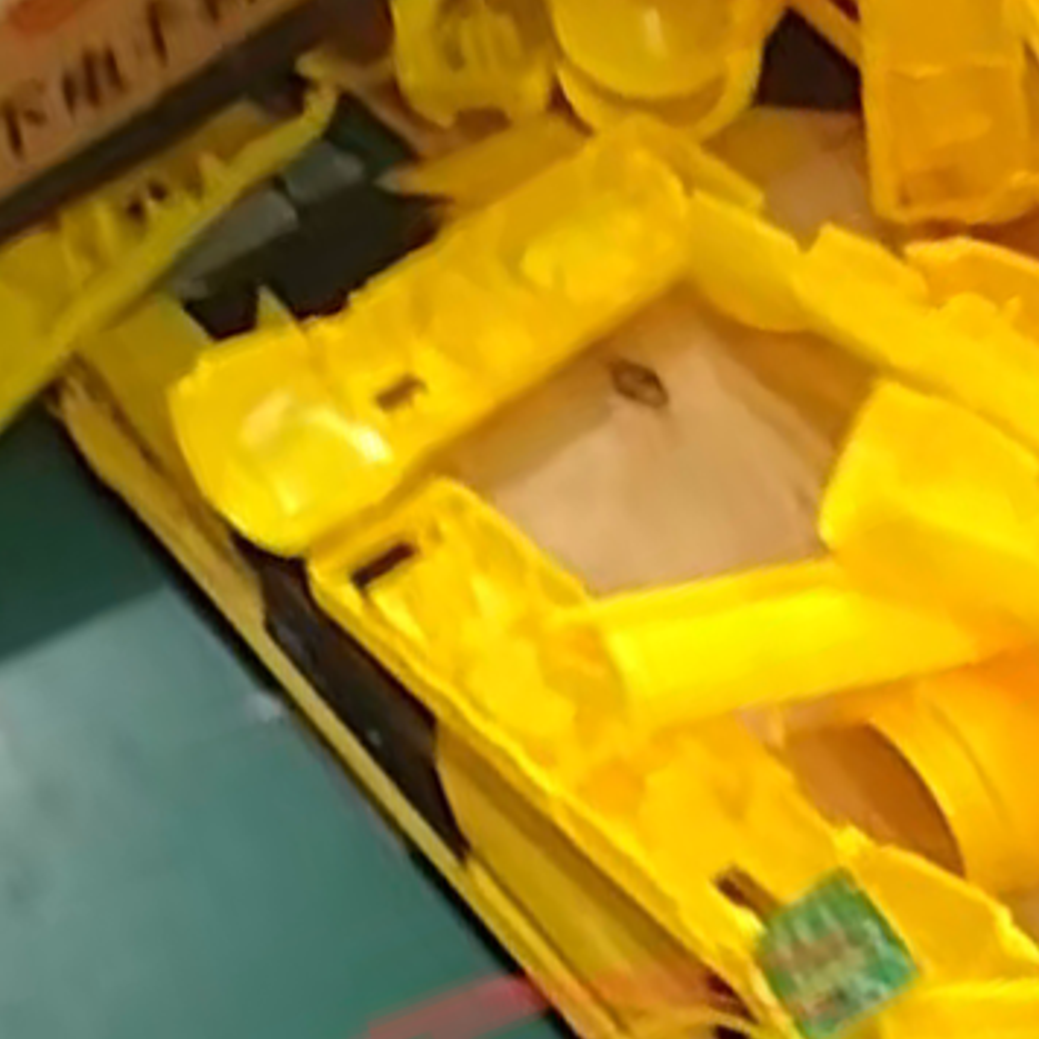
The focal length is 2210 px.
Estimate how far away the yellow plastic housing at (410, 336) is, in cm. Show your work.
Edge pixels: (195, 486), (690, 219)
Physical span ≈ 13.2 cm
Span in the image = √((690 - 195)² + (486 - 219)²) = 562 px
Depth = focal length × physical span / span in the image = 2210 × 13.2 / 562 = 51.9 cm
